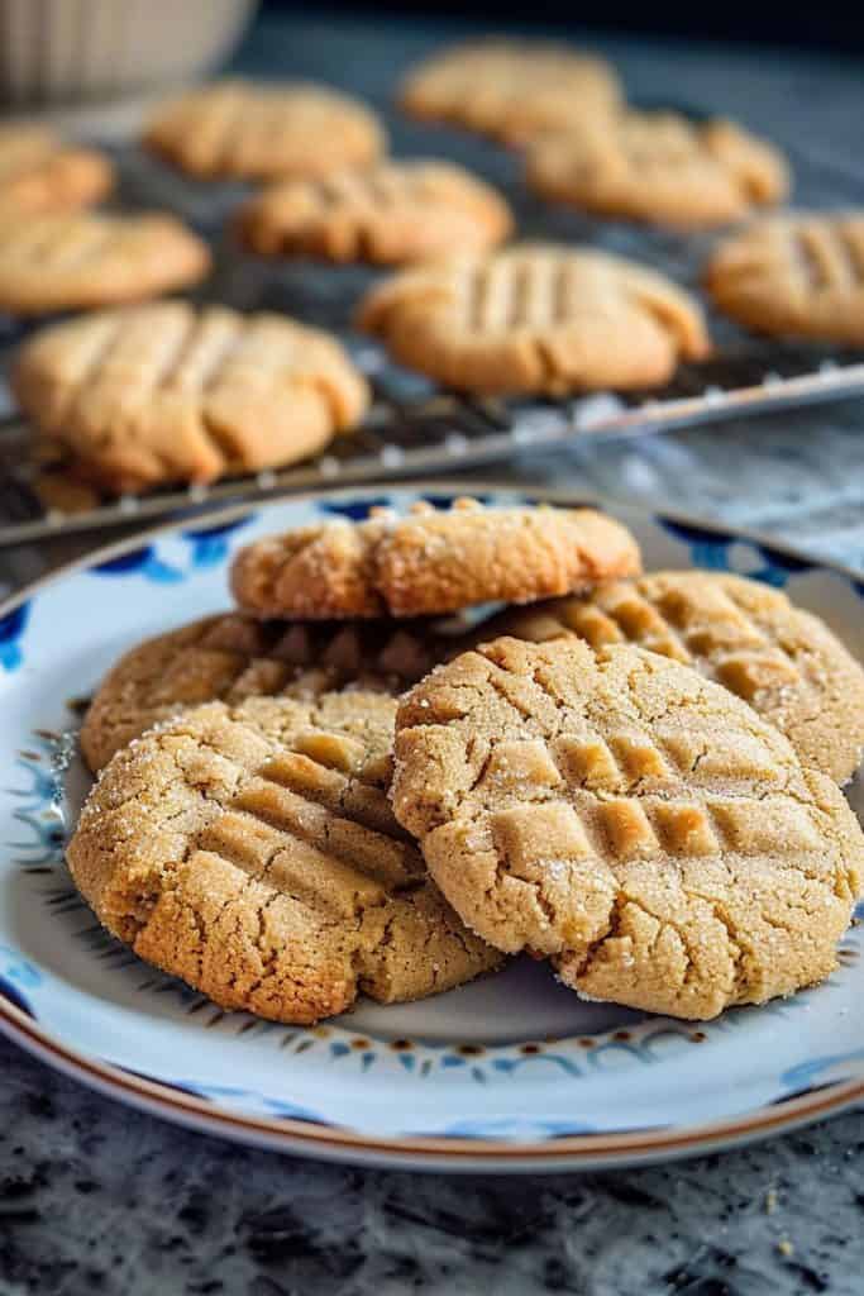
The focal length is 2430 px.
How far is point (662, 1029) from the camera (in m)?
0.321
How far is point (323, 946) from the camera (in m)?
0.322
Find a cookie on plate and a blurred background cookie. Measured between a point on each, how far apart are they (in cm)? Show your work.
Cookie on plate: at (270, 859), depth ≈ 33.0 cm
Blurred background cookie: at (186, 391), depth ≈ 51.3 cm
Offset in the image plane ≈ 8.8 cm
Depth offset = 51.3 - 33.0 = 18.3 cm
Distance = √(offset in the image plane² + depth offset²) = √(8.8² + 18.3²) = 20.3 cm
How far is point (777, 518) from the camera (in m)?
0.511
